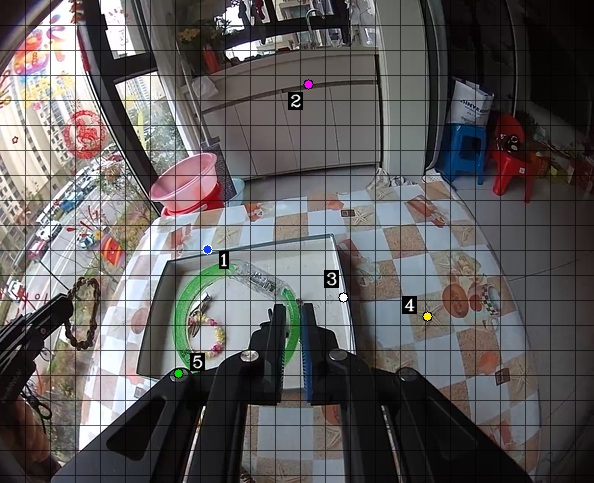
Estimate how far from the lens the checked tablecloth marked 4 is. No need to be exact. 250 millimetres
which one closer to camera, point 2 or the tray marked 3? the tray marked 3
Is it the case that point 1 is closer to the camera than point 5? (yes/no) no
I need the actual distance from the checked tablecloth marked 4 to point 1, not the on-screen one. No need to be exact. 386 millimetres
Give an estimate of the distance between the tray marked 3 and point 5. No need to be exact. 230 millimetres
